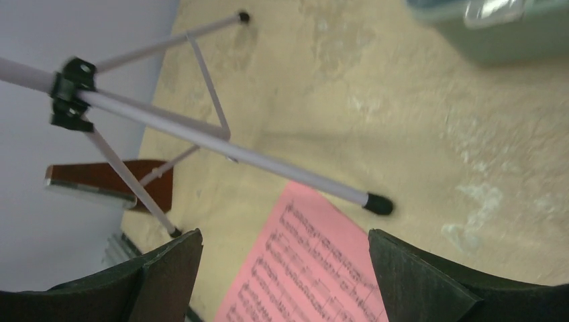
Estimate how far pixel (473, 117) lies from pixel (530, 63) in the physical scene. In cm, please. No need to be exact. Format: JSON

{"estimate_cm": 5}

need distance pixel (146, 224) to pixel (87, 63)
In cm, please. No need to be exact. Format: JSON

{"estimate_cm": 45}

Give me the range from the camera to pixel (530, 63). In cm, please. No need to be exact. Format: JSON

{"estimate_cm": 22}

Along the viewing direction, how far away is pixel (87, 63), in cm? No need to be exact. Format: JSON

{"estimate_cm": 29}

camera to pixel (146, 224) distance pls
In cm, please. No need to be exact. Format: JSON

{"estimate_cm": 65}

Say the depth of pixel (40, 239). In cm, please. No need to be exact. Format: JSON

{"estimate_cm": 67}

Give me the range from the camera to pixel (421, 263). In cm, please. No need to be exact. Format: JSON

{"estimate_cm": 9}

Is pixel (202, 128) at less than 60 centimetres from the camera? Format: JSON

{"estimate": true}

